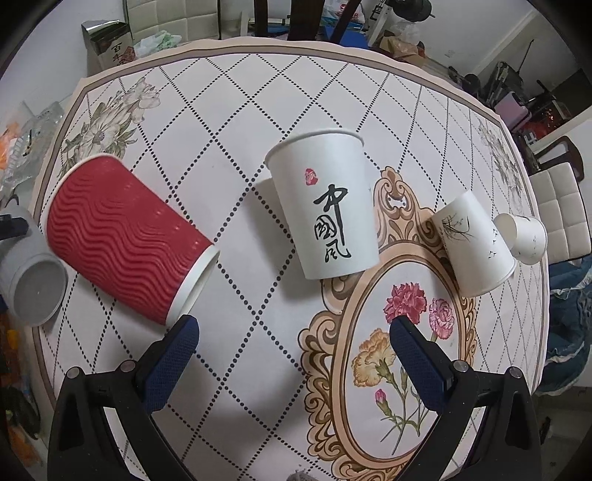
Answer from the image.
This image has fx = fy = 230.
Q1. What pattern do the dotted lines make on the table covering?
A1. They cross to form a grid of diamond shapes.

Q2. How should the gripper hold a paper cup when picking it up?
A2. Gently, so it doesn't get crushed

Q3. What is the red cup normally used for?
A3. Holding drinks

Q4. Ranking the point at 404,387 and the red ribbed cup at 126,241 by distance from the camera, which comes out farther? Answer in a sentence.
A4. The point at 404,387, it's more distant.

